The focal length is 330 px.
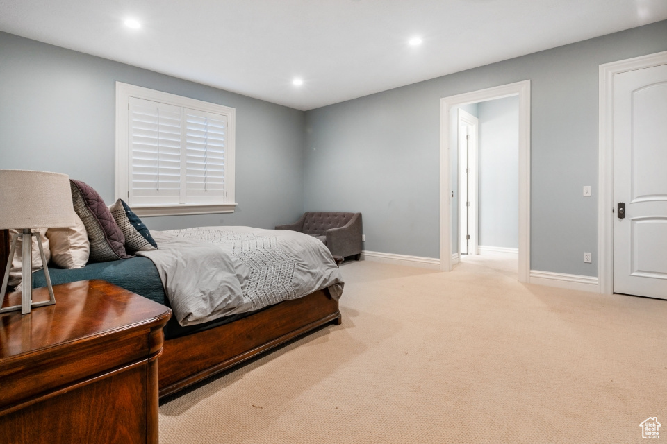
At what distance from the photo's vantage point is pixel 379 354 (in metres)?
2.10

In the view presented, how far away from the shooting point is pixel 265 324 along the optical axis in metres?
2.03

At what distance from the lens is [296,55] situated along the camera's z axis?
12.4 feet

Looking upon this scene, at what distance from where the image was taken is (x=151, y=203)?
4.16 m

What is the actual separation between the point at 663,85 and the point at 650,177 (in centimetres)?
86

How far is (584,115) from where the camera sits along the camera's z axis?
345 centimetres

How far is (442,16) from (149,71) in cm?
345

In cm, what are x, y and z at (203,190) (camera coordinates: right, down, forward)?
(-184, -45, 469)

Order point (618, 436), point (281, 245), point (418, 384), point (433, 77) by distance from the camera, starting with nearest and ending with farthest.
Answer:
1. point (618, 436)
2. point (418, 384)
3. point (281, 245)
4. point (433, 77)

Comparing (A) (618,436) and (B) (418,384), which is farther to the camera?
(B) (418,384)

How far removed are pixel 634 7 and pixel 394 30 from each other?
6.61ft

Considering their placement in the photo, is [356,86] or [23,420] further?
[356,86]

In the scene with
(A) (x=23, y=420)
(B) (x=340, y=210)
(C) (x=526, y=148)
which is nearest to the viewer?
(A) (x=23, y=420)

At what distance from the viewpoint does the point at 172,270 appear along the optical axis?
1675 millimetres

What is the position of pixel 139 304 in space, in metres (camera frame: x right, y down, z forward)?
(-0.62, 0.26, 1.06)

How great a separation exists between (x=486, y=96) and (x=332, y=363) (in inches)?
146

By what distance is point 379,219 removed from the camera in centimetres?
521

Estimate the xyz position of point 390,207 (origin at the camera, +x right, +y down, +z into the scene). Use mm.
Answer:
(879, -218, 5078)

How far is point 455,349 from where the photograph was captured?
2.19m

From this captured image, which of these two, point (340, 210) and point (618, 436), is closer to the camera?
point (618, 436)

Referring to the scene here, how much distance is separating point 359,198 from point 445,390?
3947 millimetres

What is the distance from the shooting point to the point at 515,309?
9.69 ft

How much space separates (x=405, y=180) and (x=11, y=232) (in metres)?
4.33
